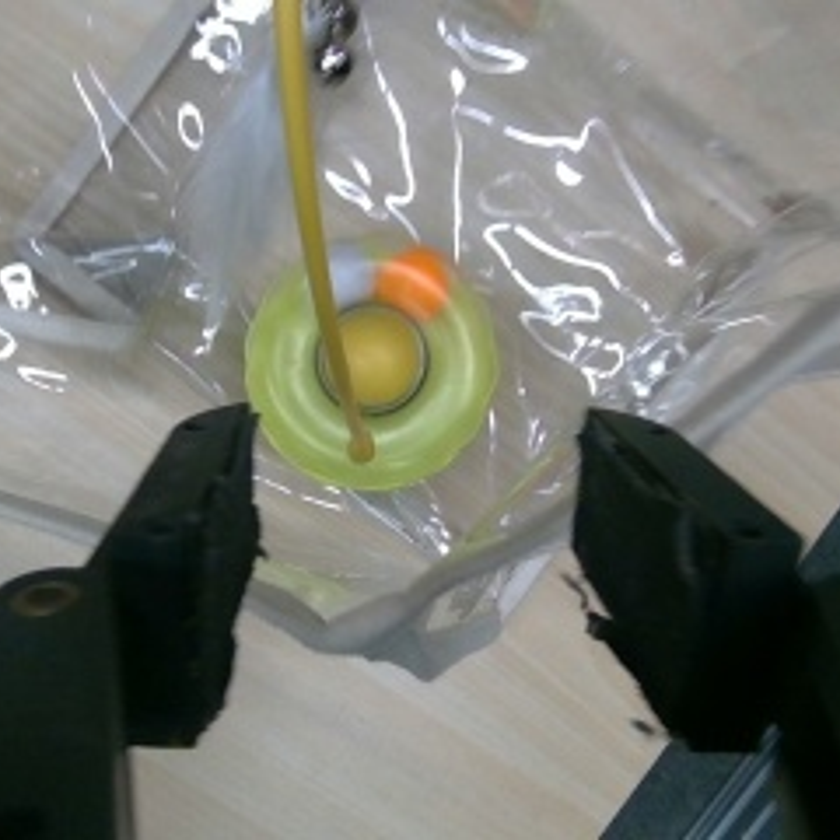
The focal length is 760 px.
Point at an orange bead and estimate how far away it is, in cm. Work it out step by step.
Location: (414, 274)
Edge pixels: (381, 263), (447, 296)
Size in pixels = √((447 − 381)² + (296 − 263)²) = 74 px
Actual size ≈ 2.4 cm
Distance from the camera = focal length × actual size ÷ size in pixels = 760 × 2.4 ÷ 74 = 24.6 cm
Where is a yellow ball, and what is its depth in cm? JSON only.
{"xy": [379, 330], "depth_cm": 25.3}
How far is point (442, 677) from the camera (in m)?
0.324
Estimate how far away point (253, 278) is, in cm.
30.1
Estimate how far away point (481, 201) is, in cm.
30.6
